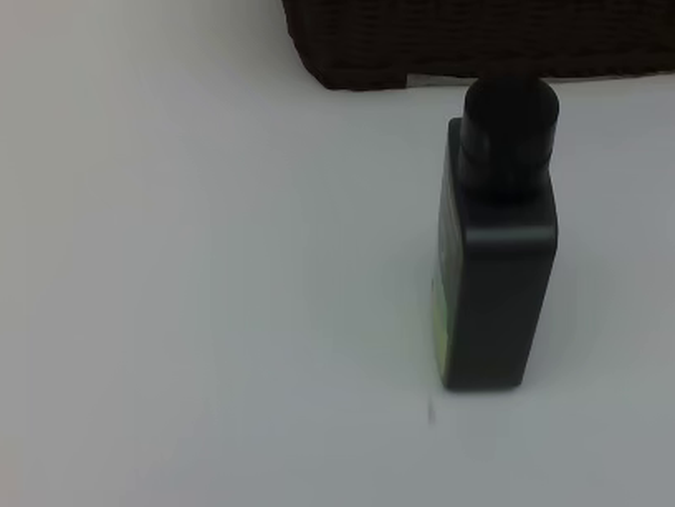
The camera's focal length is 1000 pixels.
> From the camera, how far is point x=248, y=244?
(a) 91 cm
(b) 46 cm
b
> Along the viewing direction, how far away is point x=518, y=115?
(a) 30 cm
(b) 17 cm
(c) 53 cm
a
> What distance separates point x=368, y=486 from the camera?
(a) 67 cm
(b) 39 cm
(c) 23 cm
b
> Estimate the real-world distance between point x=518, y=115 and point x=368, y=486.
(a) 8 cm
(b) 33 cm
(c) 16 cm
c
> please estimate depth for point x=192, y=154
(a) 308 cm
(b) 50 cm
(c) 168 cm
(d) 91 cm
b
